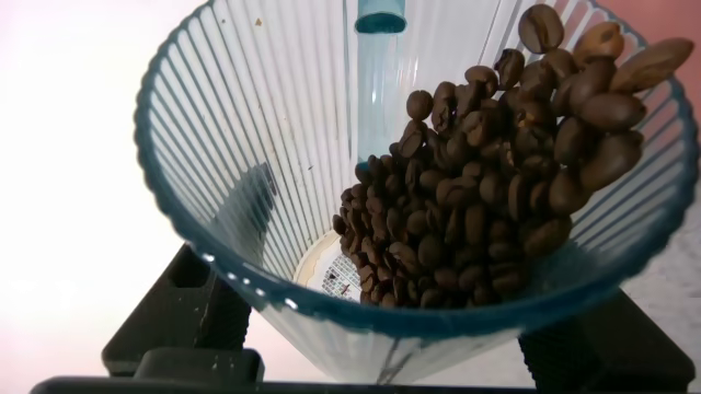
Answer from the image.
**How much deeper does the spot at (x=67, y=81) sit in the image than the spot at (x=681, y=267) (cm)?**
~8.2 cm

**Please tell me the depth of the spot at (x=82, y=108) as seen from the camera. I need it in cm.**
~25.6 cm

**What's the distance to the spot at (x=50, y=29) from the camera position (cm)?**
~24.2 cm

